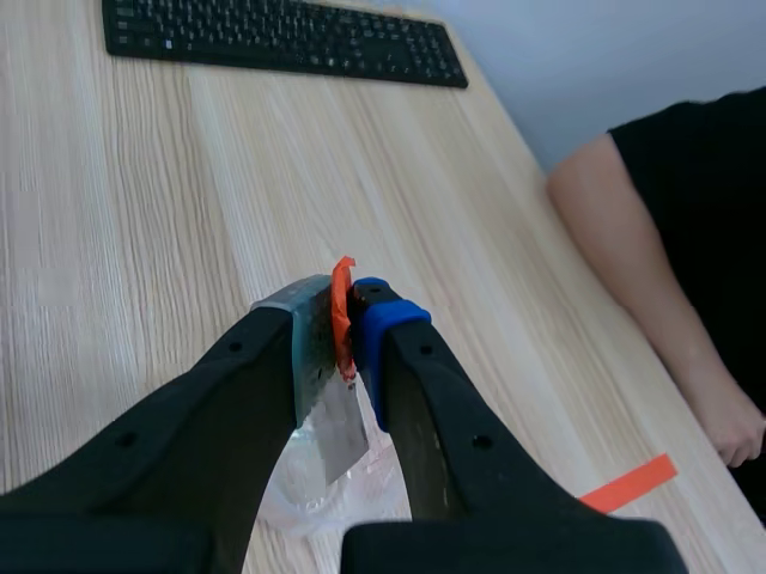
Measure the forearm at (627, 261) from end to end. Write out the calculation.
True size ≈ 28.8 cm
Endpoints: (574, 155), (694, 396)
Apparent size = √((694 − 574)² + (396 − 155)²) = 269 px
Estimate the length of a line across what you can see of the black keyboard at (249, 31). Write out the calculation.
True size ≈ 42.2 cm
Endpoints: (101, 18), (455, 51)
Apparent size = √((455 − 101)² + (51 − 18)²) = 356 px
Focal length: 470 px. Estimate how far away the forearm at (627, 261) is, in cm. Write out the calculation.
Depth = focal length × true size ÷ apparent size = 470 × 28.8 ÷ 269 = 50.3 cm
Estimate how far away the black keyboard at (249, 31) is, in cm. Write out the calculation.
Depth = focal length × true size ÷ apparent size = 470 × 42.2 ÷ 356 = 55.7 cm
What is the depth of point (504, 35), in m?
0.693
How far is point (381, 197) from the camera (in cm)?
47.2
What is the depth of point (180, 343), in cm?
33.4
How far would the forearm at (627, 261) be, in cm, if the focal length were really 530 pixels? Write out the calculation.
Depth = focal length × true size ÷ apparent size = 530 × 28.8 ÷ 269 = 56.7 cm
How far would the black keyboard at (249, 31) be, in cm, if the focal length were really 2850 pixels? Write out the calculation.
Depth = focal length × true size ÷ apparent size = 2850 × 42.2 ÷ 356 = 337.8 cm
